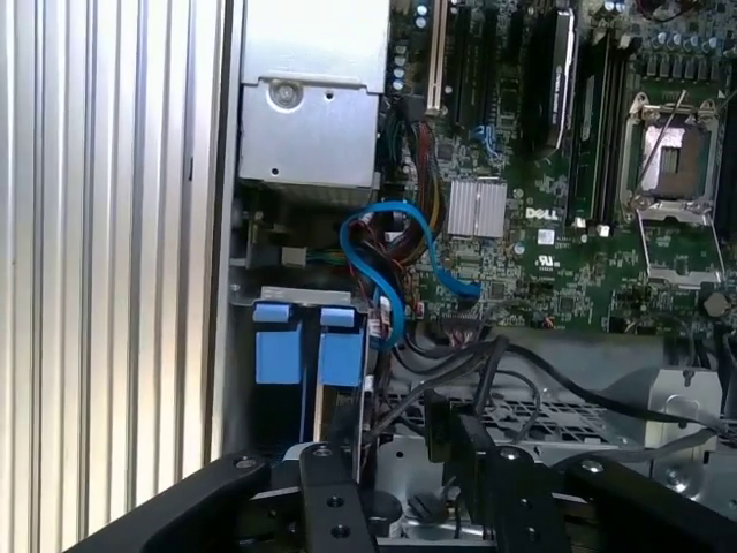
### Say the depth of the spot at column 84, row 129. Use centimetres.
35.6 cm

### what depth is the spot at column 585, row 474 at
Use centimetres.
10.4 cm

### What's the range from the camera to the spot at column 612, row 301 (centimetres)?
37.8 cm

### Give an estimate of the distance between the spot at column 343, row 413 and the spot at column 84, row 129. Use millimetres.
307 mm

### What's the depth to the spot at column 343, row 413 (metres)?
0.235 m

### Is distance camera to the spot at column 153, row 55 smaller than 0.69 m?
Yes

